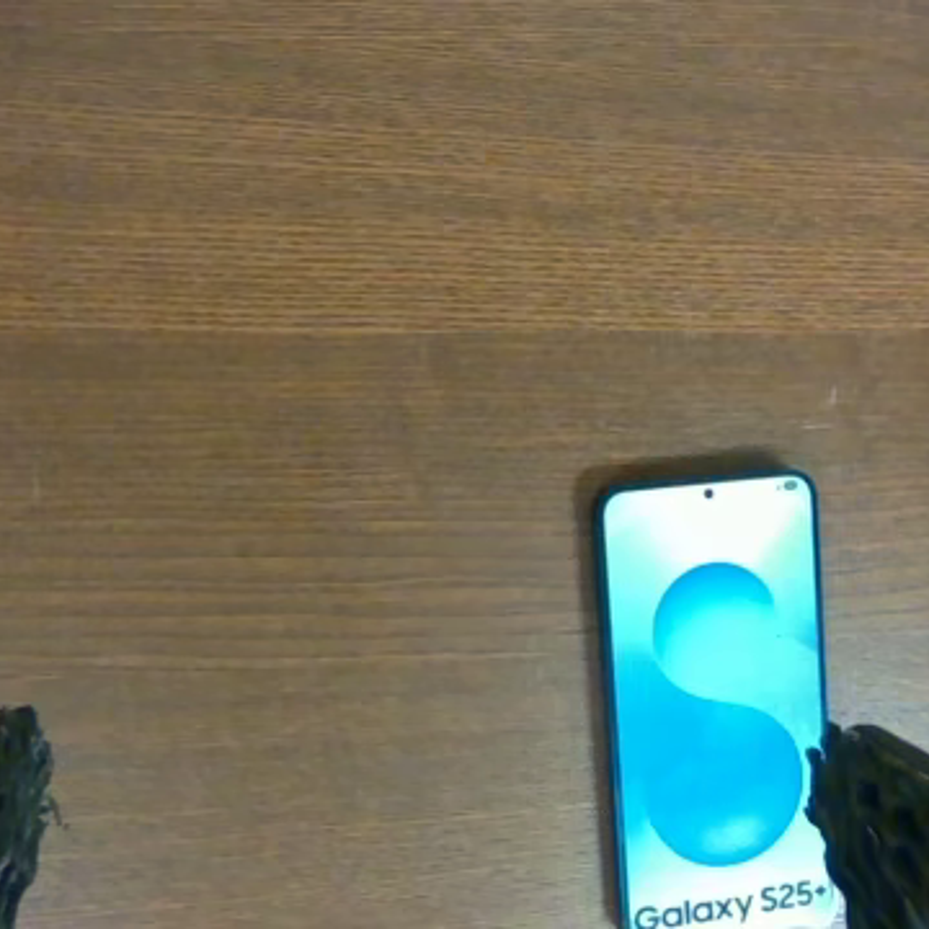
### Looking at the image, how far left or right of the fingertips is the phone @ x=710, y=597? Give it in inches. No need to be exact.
Right by 3 in

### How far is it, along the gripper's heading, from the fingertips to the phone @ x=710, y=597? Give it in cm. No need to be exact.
16 cm

